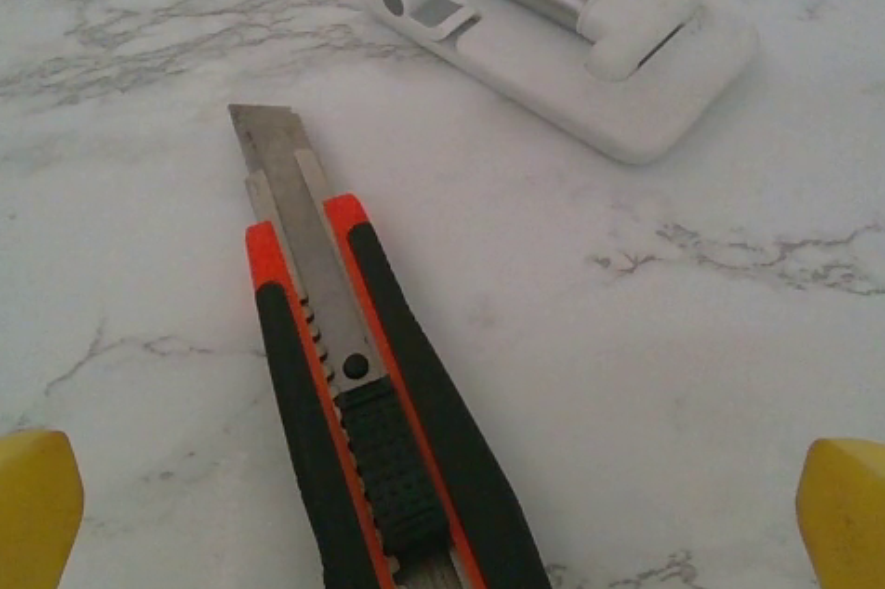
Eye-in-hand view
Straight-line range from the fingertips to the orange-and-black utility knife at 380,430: 0.047m.
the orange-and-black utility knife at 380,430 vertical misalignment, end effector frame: Down 0.027m.
